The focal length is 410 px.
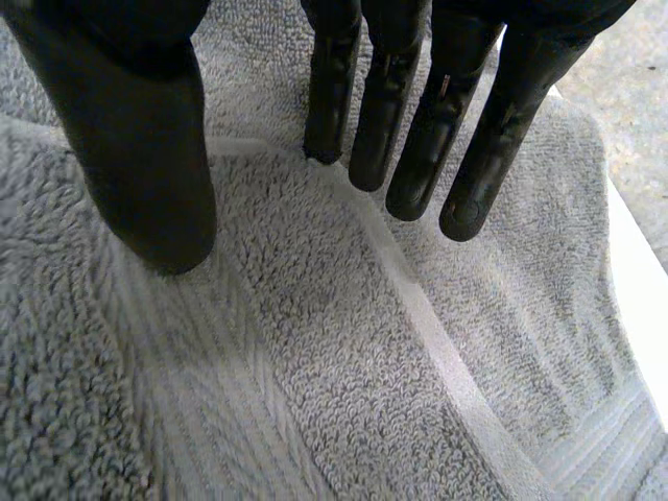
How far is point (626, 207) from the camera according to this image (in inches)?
19.93

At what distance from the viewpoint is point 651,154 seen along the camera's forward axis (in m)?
0.497

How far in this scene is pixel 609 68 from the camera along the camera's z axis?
55.6cm

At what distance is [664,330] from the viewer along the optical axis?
38.6 cm

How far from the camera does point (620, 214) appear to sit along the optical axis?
48.0 centimetres

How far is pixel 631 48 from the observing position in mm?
537

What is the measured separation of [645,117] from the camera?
0.510m

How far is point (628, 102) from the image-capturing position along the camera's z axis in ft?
1.734

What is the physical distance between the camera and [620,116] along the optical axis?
534mm
